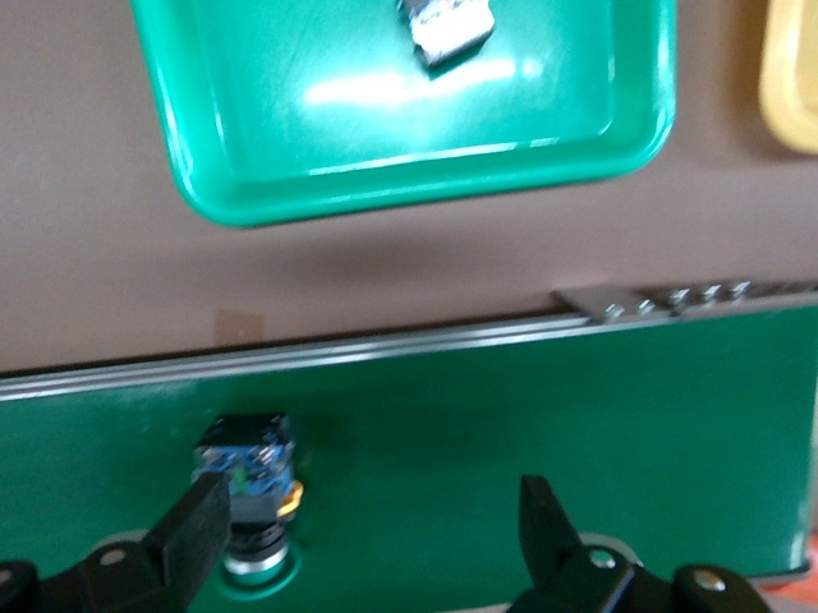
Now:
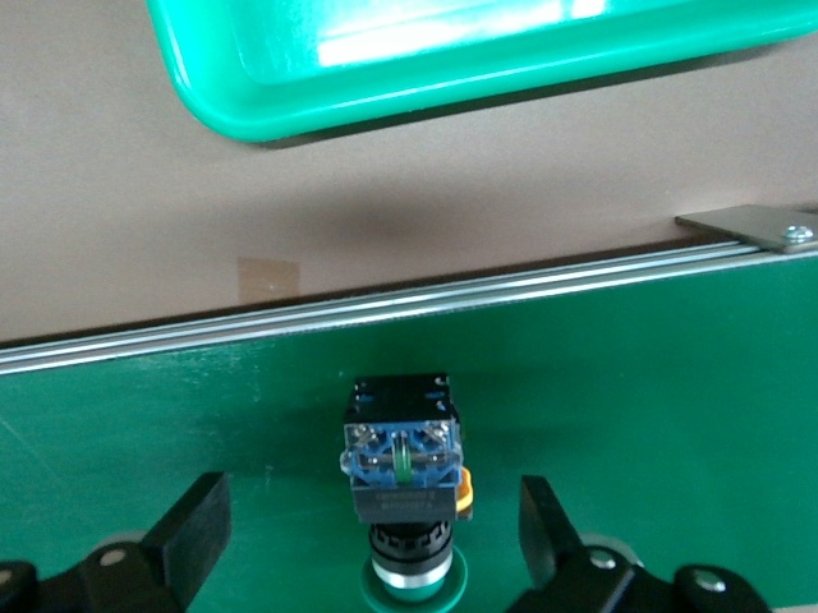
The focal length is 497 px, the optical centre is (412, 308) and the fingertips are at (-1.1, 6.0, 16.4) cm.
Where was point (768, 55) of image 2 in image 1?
[610, 182]
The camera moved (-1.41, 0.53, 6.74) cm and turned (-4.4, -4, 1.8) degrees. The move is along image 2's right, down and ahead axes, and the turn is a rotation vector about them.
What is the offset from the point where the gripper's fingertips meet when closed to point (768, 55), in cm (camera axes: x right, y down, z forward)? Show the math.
Match in image 1: (610, 182)
Lens distortion: small
Without the rotation = (610, 182) rotated by (4.4, 4, -1.8) degrees = (652, 129)
Shift in x = 652 - 768 = -116 px
Pixels from centre = 652 - 412 = 240 px
Depth = (focal length * move right - pixels from centre * move ahead) / shift = (497 * (-1.41) - 240 * 6.74) / (-116) = (-700.77 - 1617.6) / (-116) = -2318.37 / (-116) = 20.0 cm
Right of the camera: about 14.5 cm
Down from the camera: about -10.3 cm
Offset = (right, down, depth) - fingertips = (14.5, -10.3, 20.0) - (-1.1, 6.0, 16.4) = (15.6, -16.3, 3.6) cm
Is that point where the fingertips would close? no
